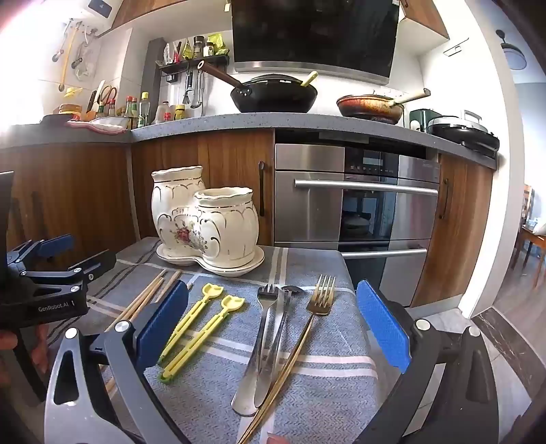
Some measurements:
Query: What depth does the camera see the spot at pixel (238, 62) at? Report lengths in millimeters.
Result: 879
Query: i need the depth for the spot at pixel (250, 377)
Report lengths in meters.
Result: 0.134
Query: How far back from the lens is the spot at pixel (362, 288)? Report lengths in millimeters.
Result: 102
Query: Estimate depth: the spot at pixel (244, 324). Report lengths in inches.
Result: 7.9
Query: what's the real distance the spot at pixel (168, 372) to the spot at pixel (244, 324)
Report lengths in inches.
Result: 3.8
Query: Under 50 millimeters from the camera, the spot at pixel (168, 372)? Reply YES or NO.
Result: NO
